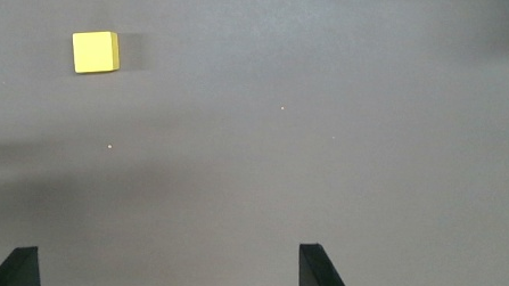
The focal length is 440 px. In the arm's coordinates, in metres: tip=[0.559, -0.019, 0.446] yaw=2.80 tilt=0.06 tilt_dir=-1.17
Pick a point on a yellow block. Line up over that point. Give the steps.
Yellow block: pixel (95, 51)
Spot straight below the gripper: (201, 113)
Offset right in the image: about -0.131 m
Offset up in the image: about 0.086 m
Image right, in the arm's axes = (cos(yaw), sin(yaw)) = (cos(2.80), sin(2.80)) = (-0.942, 0.335)
Image up, in the arm's axes = (-sin(yaw), cos(yaw)) = (-0.335, -0.942)
Move = offset right * image right + offset up * image up = -0.131 * (-0.942, 0.335) + 0.086 * (-0.335, -0.942) = (0.095, -0.125) m
Goal = tip + move = (0.559, -0.019) + (0.095, -0.125) = (0.654, -0.144) m
Length of the move = sqrt(0.095^2 + (-0.125)^2) = 0.157 m
Lined up before the move (within 0.02 m)? 0.157 >= 0.02, so no
